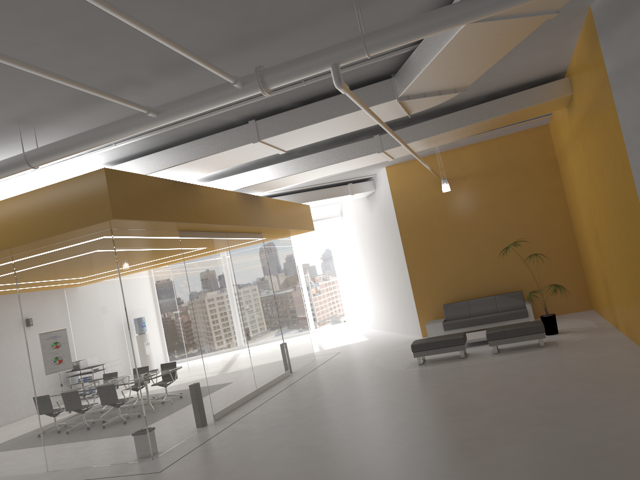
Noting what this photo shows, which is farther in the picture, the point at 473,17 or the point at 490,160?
the point at 490,160

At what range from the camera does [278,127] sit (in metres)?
7.90

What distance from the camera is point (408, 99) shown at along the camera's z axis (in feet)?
24.2

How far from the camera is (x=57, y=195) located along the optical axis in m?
7.53

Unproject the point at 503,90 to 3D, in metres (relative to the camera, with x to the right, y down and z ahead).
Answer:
(3.14, -2.56, 9.48)

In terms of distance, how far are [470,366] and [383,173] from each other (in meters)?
6.60

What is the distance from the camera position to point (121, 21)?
4803 millimetres

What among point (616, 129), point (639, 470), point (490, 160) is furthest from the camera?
point (490, 160)

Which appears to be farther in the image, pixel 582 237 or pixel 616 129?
pixel 582 237

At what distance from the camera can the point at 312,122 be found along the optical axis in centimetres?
774

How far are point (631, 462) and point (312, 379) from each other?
7.50 meters

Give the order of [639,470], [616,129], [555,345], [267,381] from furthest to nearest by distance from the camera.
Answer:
[267,381], [555,345], [616,129], [639,470]

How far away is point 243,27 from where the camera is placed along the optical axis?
17.6ft

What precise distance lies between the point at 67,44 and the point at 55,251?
408 cm

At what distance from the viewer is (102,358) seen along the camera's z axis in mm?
7926

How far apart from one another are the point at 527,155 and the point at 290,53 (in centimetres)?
894

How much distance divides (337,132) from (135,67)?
3.47m

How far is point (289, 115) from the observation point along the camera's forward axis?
309 inches

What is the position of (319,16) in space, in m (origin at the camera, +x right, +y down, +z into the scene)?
(0.00, -2.20, 5.46)

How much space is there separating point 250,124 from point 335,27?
8.48 feet

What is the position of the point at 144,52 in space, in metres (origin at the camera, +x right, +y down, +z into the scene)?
(-1.73, -1.84, 5.46)

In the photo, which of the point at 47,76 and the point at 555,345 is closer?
the point at 47,76

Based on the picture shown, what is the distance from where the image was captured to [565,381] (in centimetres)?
731
